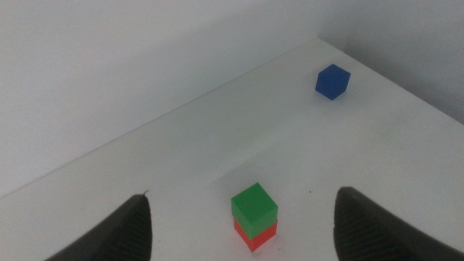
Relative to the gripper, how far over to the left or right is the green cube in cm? Right by 3 centimeters
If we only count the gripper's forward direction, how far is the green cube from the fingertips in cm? 31 centimeters
